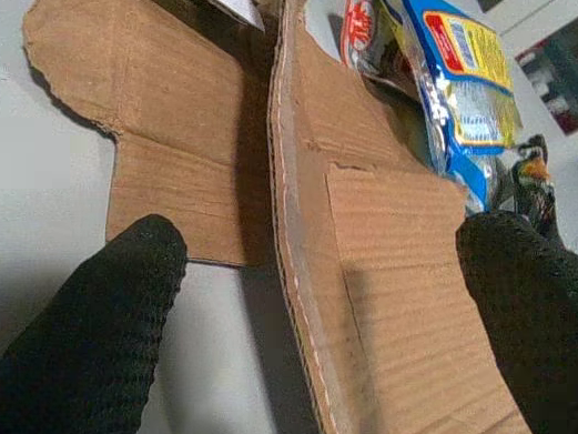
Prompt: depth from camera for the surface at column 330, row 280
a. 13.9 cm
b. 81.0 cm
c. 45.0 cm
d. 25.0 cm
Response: a

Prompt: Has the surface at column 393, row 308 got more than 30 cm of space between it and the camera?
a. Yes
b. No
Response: b

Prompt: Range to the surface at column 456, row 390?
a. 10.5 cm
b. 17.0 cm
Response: b

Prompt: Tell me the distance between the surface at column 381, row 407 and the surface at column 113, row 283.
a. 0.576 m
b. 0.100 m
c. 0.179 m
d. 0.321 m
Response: b

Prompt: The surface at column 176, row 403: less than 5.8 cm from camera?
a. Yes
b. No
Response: b

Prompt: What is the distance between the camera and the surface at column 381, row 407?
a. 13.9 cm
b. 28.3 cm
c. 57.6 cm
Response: a

